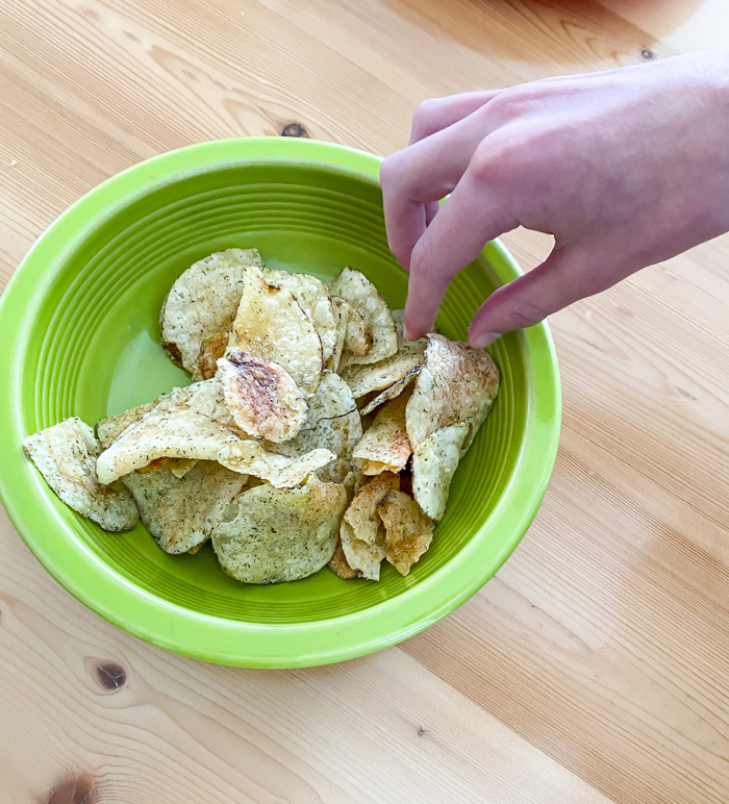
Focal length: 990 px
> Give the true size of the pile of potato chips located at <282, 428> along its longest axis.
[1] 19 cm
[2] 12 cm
1
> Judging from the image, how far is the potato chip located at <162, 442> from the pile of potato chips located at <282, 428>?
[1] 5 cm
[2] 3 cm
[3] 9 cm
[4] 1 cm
1
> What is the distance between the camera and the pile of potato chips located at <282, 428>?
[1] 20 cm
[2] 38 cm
2
